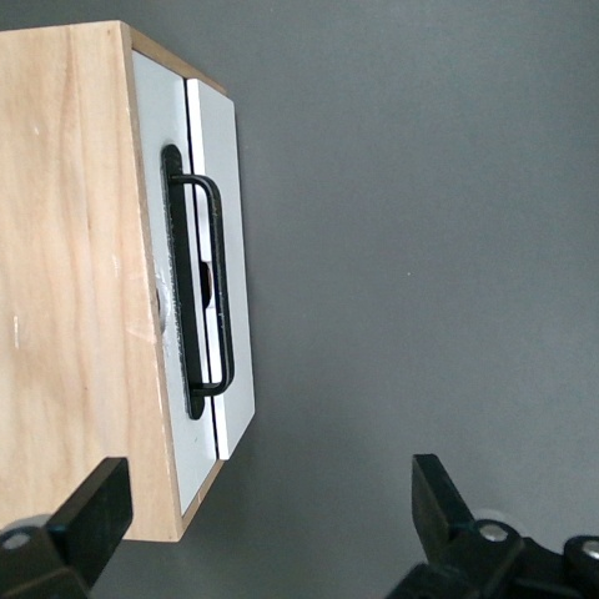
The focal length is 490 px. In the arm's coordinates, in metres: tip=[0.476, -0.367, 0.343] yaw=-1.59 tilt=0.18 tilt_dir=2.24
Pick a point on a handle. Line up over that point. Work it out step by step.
Handle: at (201, 389)
Going straight down, the gripper lands at: (341, 295)
Offset right in the image: about -0.097 m
Offset up in the image: about -0.043 m
Image right, in the arm's axes = (cos(yaw), sin(yaw)) = (cos(-1.59), sin(-1.59)) = (-0.019, -1.000)
Image up, in the arm's axes = (-sin(yaw), cos(yaw)) = (1.000, -0.019)
Move = offset right * image right + offset up * image up = -0.097 * (-0.019, -1.000) + (-0.043) * (1.000, -0.019) = (-0.041, 0.098) m
Goal = tip + move = (0.476, -0.367) + (-0.041, 0.098) = (0.435, -0.269) m
Distance to move = sqrt((-0.041)^2 + 0.098^2) = 0.106 m
Lined up before the move (within 0.02 m)? 0.106 >= 0.02, so no
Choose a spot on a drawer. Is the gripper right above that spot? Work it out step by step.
Drawer: at (48, 331)
Going straight down, the gripper lands at: (341, 295)
Offset right in the image: about -0.184 m
Offset up in the image: about 0.014 m, ignoring height (the point only appears below the landing spot because of the viewpoint)
Image right, in the arm's axes = (cos(yaw), sin(yaw)) = (cos(-1.59), sin(-1.59)) = (-0.019, -1.000)
Image up, in the arm's axes = (-sin(yaw), cos(yaw)) = (1.000, -0.019)
Move = offset right * image right + offset up * image up = -0.184 * (-0.019, -1.000) + 0.014 * (1.000, -0.019) = (0.017, 0.184) m
Goal = tip + move = (0.476, -0.367) + (0.017, 0.184) = (0.493, -0.183) m
Distance to move = sqrt(0.017^2 + 0.184^2) = 0.185 m
Lined up (within 0.02 m)? 0.185 >= 0.02, so no
